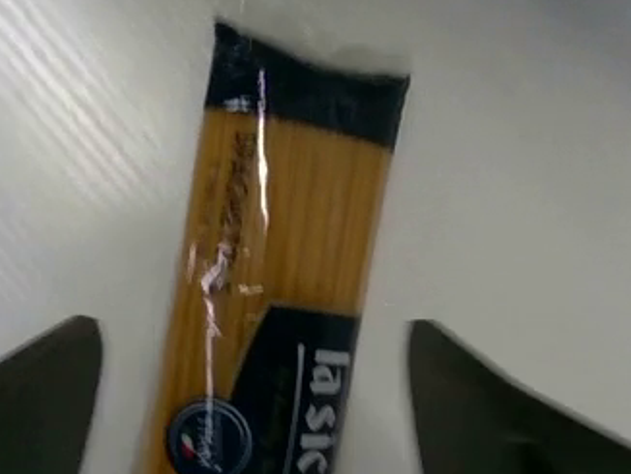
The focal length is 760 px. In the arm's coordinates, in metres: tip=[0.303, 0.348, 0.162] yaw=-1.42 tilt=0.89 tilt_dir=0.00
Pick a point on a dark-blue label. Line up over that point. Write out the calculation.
Dark-blue label: pixel (291, 387)
Going straight down, the gripper lands at: (204, 293)
Gap right in the picture ≈ 0.030 m
Gap up in the picture ≈ -0.034 m
Picture right, in the arm's axes = (cos(yaw), sin(yaw)) = (cos(-1.42), sin(-1.42)) = (0.150, -0.989)
Picture up, in the arm's axes = (-sin(yaw), cos(yaw)) = (0.989, 0.150)
Move = gap right * picture right + gap up * picture up = 0.030 * (0.150, -0.989) + (-0.034) * (0.989, 0.150) = (-0.029, -0.035) m
New position = tip + move = (0.303, 0.348) + (-0.029, -0.035) = (0.274, 0.313) m
Distance to move = sqrt((-0.029)^2 + (-0.035)^2) = 0.045 m
Lined up already (within 0.02 m)? 0.045 >= 0.02, so no
